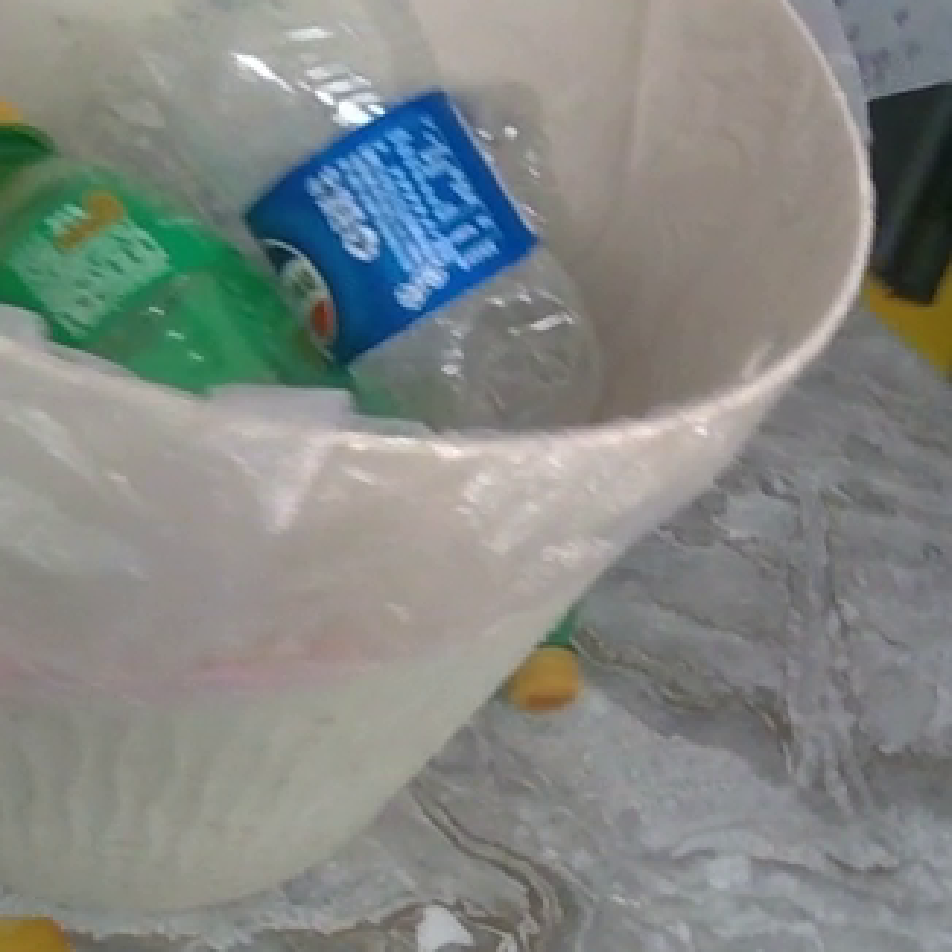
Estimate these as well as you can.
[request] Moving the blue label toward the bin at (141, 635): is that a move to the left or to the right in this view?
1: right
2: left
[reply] 2
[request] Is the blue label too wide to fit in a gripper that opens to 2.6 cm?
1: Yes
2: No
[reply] 1
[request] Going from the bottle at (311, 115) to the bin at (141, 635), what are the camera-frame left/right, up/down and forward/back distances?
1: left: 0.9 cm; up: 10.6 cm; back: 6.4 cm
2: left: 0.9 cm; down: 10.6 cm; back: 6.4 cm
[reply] 2
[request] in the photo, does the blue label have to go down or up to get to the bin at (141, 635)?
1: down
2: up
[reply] 1
